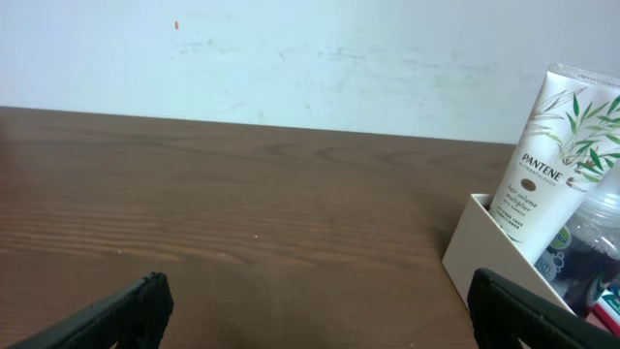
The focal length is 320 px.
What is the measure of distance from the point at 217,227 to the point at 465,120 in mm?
513

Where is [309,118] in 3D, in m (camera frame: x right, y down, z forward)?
(-0.005, -0.109, 0.610)

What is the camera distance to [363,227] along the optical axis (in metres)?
0.383

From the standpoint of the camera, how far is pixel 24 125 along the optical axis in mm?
529

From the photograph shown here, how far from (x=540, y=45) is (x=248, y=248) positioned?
0.598 meters

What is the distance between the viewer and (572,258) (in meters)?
0.258

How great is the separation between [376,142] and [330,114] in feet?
0.336

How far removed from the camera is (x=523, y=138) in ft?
0.830

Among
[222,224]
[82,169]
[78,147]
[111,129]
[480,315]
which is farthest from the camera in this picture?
[111,129]

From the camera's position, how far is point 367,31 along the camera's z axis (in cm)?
53.1

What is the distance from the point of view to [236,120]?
0.610 m

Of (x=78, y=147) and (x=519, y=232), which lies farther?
(x=78, y=147)

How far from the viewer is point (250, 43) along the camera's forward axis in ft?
1.765

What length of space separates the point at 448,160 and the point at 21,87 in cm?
78.6

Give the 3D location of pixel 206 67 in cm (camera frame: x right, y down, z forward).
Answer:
(-18.7, -19.2, 55.7)

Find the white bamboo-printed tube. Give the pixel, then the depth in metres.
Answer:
(557,145), 0.229 metres

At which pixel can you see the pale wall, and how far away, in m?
[290, 48], 0.544 m

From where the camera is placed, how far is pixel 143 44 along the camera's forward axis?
53.6 centimetres

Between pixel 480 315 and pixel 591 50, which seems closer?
pixel 480 315
